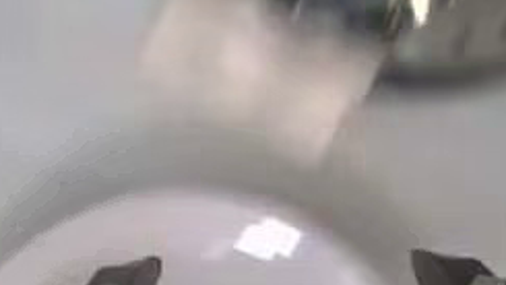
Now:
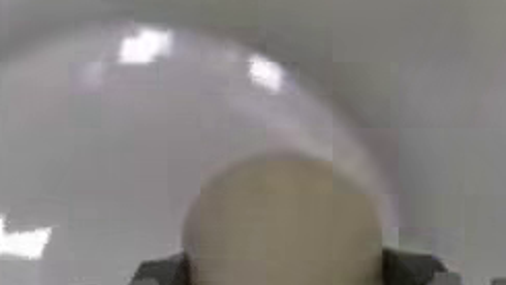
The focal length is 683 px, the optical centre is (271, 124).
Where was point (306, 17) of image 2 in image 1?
[367, 199]
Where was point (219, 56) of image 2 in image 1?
[285, 233]
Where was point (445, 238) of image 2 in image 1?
out of view
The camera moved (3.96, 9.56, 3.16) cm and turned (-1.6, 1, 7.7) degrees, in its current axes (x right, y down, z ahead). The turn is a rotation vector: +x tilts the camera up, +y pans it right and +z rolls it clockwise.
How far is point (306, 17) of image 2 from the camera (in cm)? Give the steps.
Match in image 1: (367, 199)
Lens distortion: small
Corrected for the turn = (367, 199) rotated by (1.6, -1, -7.7) degrees = (363, 167)
Shift in y = 167 - 17 = 150 px
Pixels from centre = 167 - 124 = 43 px
Depth = (focal length · move down - pixels from centre · move ahead) / shift = (683 · 9.56 - 43 · 3.16) / 150 = (6529.48 - 135.88) / 150 = 6393.6 / 150 = 42.6 cm
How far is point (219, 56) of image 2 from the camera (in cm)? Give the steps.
Match in image 1: (285, 233)
Lens distortion: small
Corrected for the turn = (285, 233) rotated by (1.6, -1, -7.7) degrees = (286, 211)
Shift in y = 211 - 56 = 155 px
Pixels from centre = 211 - 124 = 87 px
Depth = (focal length · move down - pixels from centre · move ahead) / shift = (683 · 9.56 - 87 · 3.16) / 155 = (6529.48 - 274.92) / 155 = 6254.56 / 155 = 40.4 cm
